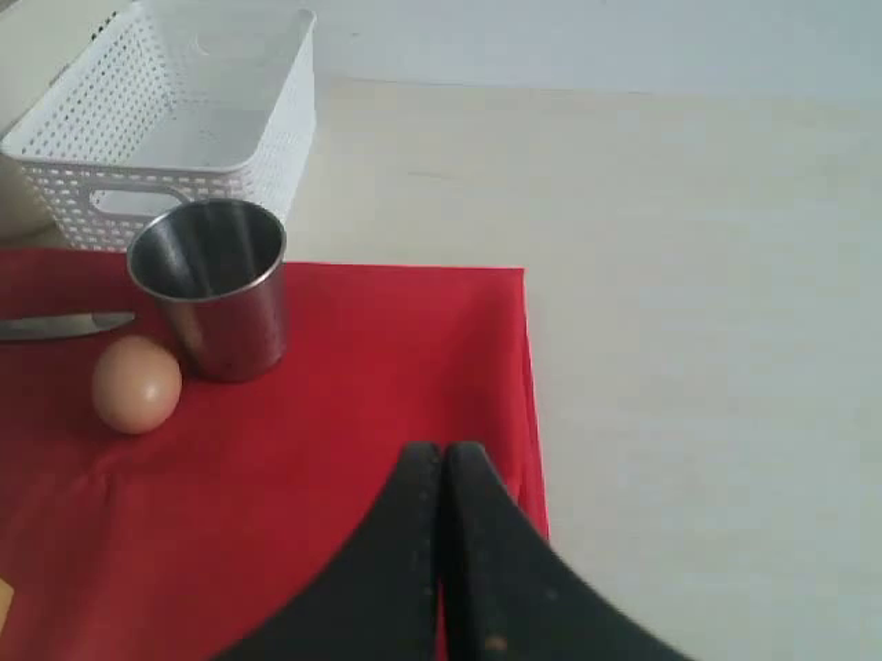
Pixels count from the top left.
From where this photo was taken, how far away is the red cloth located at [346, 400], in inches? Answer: 15in or so.
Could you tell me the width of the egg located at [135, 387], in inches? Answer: I'd estimate 2in.
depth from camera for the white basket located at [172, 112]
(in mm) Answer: I'd estimate 571mm.
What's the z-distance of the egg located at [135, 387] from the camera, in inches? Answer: It's roughly 13in from the lens.
